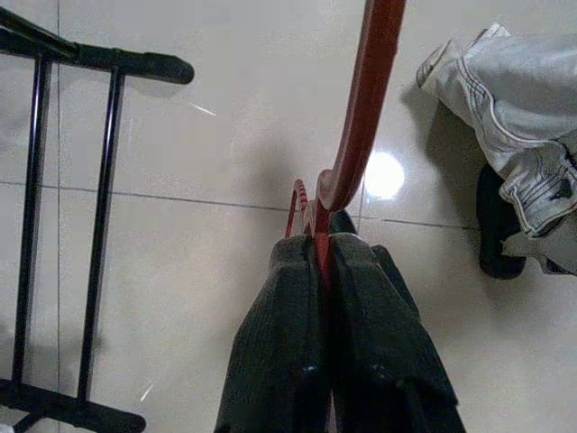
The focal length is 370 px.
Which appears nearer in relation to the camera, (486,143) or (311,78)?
(486,143)

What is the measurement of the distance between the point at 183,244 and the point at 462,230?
0.48m

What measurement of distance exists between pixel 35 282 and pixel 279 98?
1.919ft

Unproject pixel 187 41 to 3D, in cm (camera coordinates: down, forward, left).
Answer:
(-28.5, 59.7, 17.1)

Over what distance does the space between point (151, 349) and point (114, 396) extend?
5.15 inches

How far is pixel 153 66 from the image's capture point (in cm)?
60.3

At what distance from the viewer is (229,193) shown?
629 millimetres

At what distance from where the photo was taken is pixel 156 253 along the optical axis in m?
0.67

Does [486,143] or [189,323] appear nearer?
[486,143]

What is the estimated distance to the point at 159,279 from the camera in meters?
0.68

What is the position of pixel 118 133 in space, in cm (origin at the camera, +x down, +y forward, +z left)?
(-14.4, 64.1, 30.4)

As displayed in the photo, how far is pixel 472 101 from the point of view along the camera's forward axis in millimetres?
398

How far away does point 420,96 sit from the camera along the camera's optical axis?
1.871ft

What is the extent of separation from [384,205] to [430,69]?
21.7cm

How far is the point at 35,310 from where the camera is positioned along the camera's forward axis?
715 millimetres

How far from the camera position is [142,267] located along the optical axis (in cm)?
67.8
